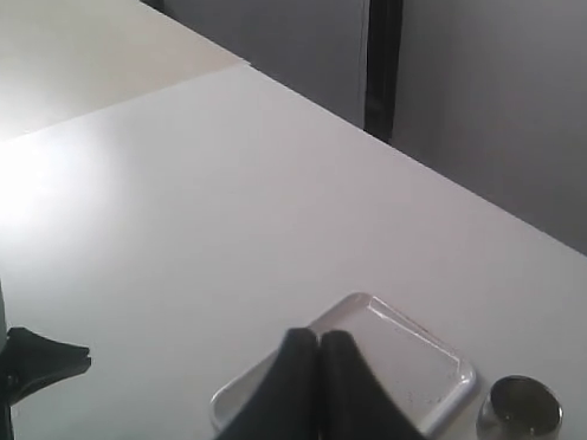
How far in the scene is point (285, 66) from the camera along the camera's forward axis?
1765 mm

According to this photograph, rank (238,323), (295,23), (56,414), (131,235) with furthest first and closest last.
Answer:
(295,23) → (131,235) → (238,323) → (56,414)

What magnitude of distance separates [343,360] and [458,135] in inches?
55.30

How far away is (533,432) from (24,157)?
0.95m

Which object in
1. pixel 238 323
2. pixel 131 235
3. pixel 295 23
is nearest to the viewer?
pixel 238 323

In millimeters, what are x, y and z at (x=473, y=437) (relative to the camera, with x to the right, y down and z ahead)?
(191, 230, 617)

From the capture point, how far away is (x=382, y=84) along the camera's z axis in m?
1.53

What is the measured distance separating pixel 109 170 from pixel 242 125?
26.9 centimetres

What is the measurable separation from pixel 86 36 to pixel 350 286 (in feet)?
3.68

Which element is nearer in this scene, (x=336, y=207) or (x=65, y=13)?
(x=336, y=207)

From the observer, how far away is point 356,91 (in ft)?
5.12

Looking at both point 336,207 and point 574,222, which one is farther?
point 574,222

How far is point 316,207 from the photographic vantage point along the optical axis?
94.4cm

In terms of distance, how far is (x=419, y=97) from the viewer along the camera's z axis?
58.05 inches

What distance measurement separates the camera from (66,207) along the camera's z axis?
96.6cm

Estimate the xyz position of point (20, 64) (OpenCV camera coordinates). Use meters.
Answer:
(-0.644, -0.369, 1.415)

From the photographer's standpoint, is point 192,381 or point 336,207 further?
point 336,207

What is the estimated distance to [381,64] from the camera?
1492mm

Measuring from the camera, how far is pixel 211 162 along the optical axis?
1060 millimetres

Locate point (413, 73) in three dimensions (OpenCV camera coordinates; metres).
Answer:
(0.302, -0.367, 1.454)

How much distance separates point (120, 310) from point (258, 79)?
0.71 metres

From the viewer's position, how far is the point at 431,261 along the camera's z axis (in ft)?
2.74

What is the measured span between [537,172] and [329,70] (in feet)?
2.07
